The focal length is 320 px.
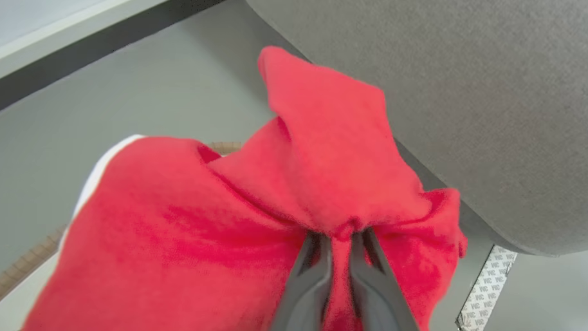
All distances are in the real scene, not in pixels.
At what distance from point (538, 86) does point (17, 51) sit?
21.19 inches

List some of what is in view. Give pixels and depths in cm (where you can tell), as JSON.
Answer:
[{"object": "bunched red garment", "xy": [192, 265]}, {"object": "patterned tape strip", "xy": [488, 291], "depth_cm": 41.9}, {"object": "grey seat", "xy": [533, 85], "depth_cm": 23.9}]

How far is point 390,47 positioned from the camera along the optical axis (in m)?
0.312

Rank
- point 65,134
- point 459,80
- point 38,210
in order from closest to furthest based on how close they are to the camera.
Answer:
point 459,80 < point 38,210 < point 65,134

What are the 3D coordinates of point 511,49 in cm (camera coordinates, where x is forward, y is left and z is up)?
(23.9, -17.4, 9.4)

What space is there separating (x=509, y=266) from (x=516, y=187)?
23.2 centimetres

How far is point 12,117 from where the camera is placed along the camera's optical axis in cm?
42.7

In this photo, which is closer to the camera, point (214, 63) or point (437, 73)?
point (437, 73)

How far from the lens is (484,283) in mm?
424

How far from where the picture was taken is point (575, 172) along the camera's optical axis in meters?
0.245

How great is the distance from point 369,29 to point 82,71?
0.397m

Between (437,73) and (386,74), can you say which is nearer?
(437,73)

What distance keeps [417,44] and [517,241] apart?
255 mm

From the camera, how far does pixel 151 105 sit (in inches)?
18.45

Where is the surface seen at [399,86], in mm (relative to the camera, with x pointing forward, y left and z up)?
(330, -111, 83)

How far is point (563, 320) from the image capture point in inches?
16.18

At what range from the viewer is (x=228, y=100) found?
19.56 inches

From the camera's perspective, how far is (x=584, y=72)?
21.4 centimetres
